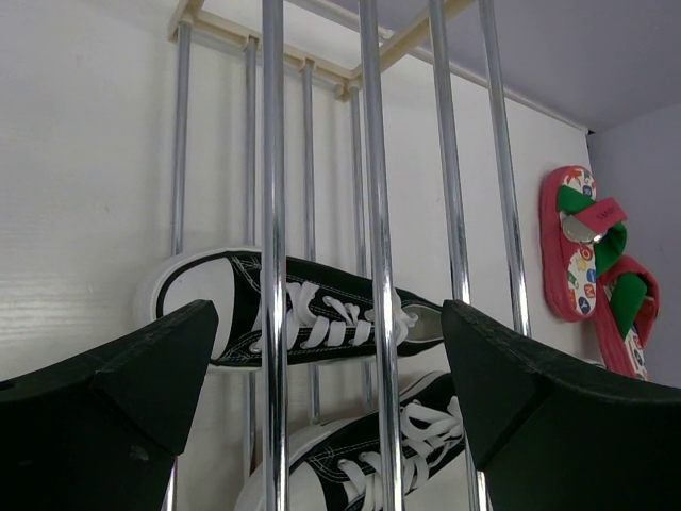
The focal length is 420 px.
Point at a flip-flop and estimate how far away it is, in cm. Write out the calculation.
Position in the image: (576, 220)
Edges: (542, 244), (625, 244)
Span in the image = 625 - 542 = 83 px
True span: about 12.5 cm
Depth = focal length * true span / span in the image = 420 * 12.5 / 83 = 63.3 cm
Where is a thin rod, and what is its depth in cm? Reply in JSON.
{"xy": [369, 52], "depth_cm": 21.6}
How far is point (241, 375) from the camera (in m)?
0.343
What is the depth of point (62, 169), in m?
0.290
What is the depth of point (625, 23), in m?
0.517
